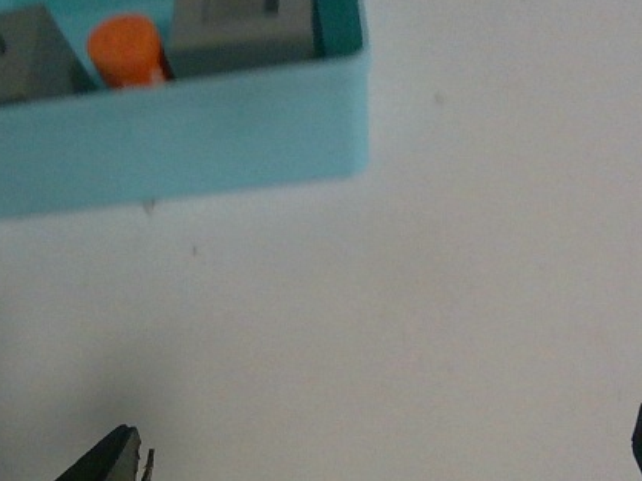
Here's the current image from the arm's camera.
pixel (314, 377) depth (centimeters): 33.9
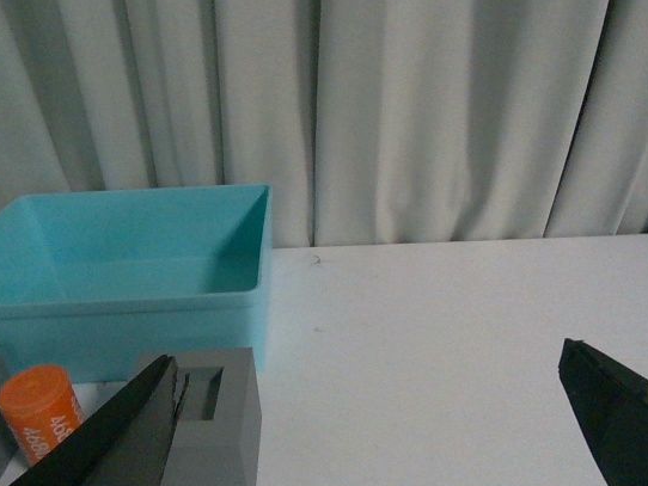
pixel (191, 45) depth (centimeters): 50.4
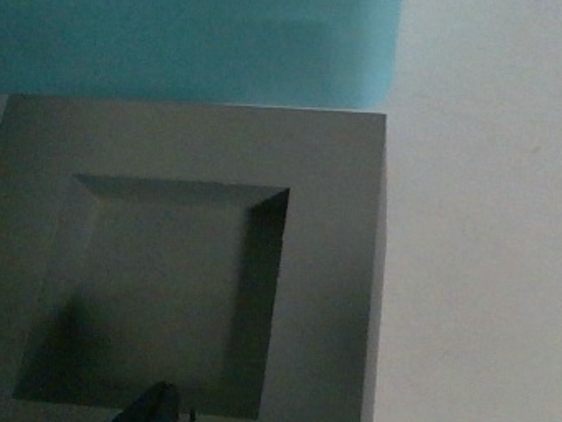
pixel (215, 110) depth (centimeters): 15.7
